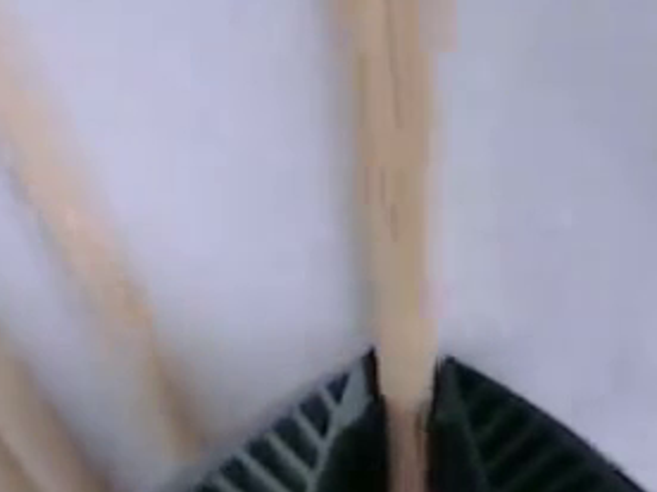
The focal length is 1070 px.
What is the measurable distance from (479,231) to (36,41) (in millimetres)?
54

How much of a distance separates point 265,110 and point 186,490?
43mm

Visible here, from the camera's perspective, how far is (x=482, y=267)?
0.124 meters

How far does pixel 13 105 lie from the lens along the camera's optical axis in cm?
12.7

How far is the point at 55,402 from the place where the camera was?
14.4 cm

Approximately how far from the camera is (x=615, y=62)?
112 millimetres

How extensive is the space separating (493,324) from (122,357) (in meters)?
0.047

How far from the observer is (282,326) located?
134 millimetres

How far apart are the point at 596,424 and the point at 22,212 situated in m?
0.074

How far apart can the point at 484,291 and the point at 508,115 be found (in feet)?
0.072

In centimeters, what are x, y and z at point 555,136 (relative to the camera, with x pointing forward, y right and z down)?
(11.6, 2.5, -1.2)

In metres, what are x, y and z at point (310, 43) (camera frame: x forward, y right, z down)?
(0.119, -0.002, -0.022)

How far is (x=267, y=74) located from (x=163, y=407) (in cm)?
4.7

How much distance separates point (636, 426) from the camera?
0.130 m

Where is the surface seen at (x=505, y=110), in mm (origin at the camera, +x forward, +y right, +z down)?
(116, 19, -15)

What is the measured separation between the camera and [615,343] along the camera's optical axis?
12.6cm

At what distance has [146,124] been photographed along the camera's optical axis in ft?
0.412

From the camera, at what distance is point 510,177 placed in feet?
0.392
